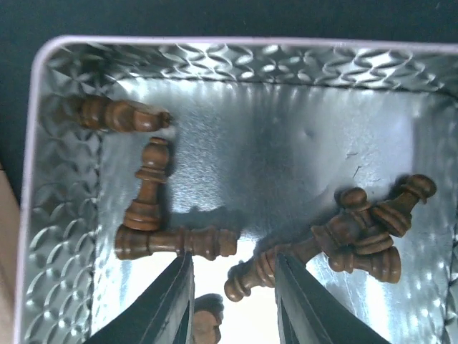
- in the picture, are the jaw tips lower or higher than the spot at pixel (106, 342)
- higher
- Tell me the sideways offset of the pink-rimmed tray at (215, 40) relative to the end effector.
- left: 0.7 centimetres
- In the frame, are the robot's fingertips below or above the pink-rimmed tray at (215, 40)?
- below
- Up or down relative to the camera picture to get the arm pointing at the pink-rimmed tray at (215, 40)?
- up
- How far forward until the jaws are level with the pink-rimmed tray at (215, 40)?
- 2.8 centimetres
